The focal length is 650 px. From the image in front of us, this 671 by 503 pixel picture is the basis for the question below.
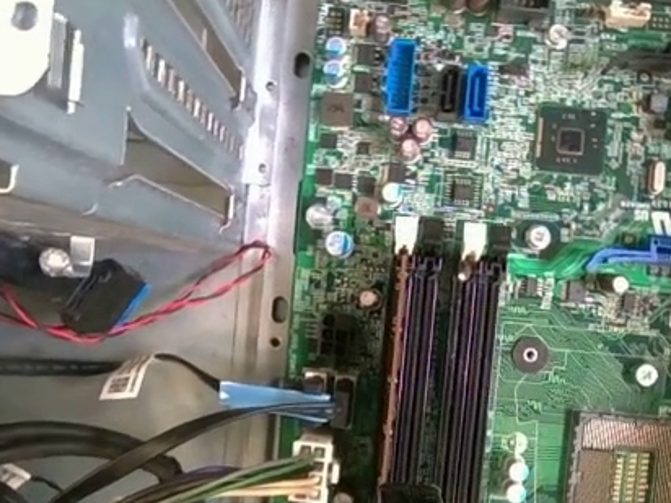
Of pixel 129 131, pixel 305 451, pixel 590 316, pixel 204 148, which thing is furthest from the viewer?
pixel 590 316

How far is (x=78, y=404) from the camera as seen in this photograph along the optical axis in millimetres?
228

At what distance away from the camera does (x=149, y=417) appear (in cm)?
22.6

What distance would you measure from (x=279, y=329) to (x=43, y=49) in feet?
0.52

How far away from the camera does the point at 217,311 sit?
229mm

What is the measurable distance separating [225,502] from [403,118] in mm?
144

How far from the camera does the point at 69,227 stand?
136 millimetres

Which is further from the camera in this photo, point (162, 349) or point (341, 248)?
point (162, 349)

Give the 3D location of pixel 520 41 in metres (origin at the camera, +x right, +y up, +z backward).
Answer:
(0.061, 0.069, -0.215)

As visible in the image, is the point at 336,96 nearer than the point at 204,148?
No

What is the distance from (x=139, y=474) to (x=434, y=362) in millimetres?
110

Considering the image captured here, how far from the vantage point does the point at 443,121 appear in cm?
21.2

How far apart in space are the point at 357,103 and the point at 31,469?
0.539 ft

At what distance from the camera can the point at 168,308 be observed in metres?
0.21

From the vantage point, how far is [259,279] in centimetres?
22.6

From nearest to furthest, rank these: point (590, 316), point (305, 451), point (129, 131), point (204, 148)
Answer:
point (129, 131) < point (204, 148) < point (305, 451) < point (590, 316)

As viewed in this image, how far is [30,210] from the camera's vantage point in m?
0.10

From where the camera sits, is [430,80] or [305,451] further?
[430,80]

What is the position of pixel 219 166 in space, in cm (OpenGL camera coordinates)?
(-3.2, 2.3, -18.5)

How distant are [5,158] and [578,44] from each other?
0.19 m

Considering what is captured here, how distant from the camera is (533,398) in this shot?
208mm

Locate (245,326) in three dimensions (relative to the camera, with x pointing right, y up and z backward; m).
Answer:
(-0.032, -0.027, -0.227)

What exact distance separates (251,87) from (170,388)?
0.11 metres
